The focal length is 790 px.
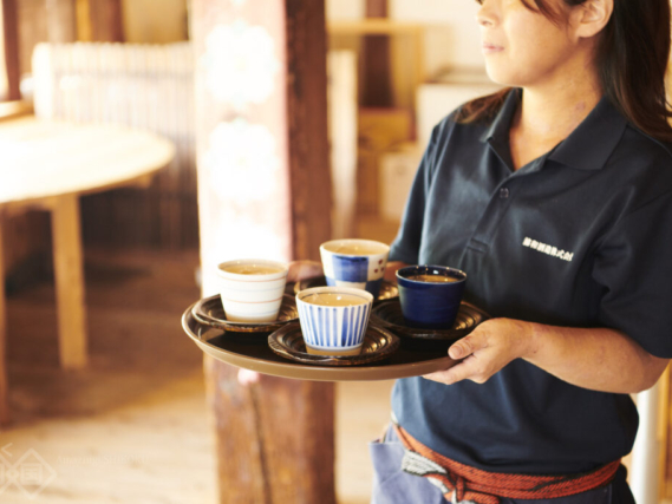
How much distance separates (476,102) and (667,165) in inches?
15.0

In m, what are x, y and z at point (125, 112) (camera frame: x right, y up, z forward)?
(-1.11, 0.73, 4.16)

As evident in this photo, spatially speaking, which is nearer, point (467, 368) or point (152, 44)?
point (467, 368)

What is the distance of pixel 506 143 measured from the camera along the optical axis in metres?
1.24

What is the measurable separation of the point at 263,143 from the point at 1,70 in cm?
212

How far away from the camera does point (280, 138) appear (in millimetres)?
1847

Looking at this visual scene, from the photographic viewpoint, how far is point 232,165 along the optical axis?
1885 millimetres

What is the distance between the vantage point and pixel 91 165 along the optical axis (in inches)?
90.5

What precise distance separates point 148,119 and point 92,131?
1346 mm

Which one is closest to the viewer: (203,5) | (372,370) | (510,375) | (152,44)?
(372,370)

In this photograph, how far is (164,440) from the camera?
2786 mm

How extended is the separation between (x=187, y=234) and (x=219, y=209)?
2752 millimetres

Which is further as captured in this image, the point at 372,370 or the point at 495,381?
the point at 495,381

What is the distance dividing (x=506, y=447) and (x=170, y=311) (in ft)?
9.69

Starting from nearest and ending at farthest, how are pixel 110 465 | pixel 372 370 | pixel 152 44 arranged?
1. pixel 372 370
2. pixel 110 465
3. pixel 152 44

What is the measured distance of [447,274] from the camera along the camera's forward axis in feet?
3.78

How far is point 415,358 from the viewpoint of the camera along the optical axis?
3.53 ft

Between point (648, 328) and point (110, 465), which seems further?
point (110, 465)

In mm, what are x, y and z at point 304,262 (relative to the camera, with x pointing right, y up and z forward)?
(-55, -18, 1349)

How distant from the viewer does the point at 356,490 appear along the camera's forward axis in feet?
8.23

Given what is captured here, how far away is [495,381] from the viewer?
1.19 m

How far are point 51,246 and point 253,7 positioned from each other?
3.00m

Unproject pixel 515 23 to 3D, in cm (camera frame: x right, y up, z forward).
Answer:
(25, 32, 109)
